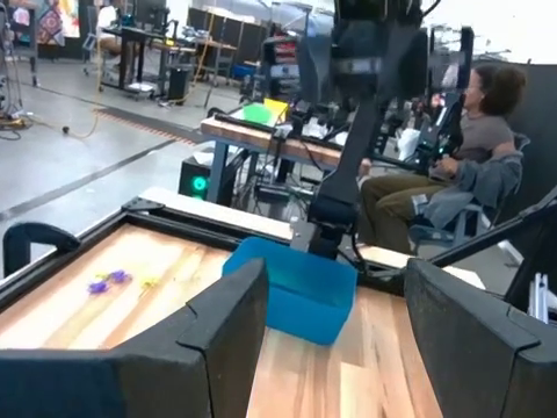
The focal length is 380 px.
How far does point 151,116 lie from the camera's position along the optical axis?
4866mm

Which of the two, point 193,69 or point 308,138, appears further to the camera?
point 193,69

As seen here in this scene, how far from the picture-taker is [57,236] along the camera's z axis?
55.6 centimetres

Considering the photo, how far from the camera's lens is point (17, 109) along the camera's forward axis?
3.753 m

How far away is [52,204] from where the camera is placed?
245.7 centimetres

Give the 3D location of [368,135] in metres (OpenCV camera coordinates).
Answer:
(0.151, -0.123, 0.620)

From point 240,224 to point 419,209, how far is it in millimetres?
1258

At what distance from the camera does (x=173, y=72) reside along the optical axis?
17.833 ft

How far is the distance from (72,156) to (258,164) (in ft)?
5.412

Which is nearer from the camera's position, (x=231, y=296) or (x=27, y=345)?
(x=231, y=296)

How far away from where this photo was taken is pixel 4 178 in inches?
104.57

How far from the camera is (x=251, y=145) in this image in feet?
5.502

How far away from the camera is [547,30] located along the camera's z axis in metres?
3.651

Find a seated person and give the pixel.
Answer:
(478, 128)

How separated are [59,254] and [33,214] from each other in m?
2.087

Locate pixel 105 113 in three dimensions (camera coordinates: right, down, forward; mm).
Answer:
(-2067, -1147, 4654)

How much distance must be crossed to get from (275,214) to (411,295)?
2.531 meters

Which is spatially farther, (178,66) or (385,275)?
(178,66)
